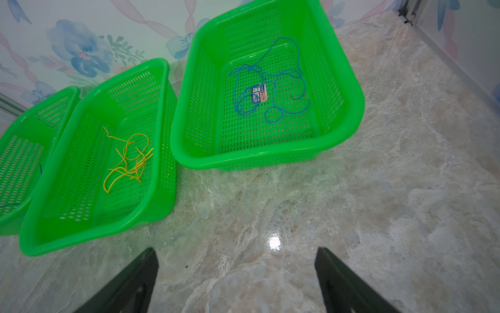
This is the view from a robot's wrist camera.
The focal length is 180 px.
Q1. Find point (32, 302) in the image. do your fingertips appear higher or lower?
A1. higher

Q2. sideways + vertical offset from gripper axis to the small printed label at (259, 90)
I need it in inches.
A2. right: 1.7 inches, up: 1.4 inches

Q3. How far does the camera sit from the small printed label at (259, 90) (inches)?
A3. about 15.8 inches

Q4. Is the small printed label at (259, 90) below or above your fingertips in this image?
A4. above

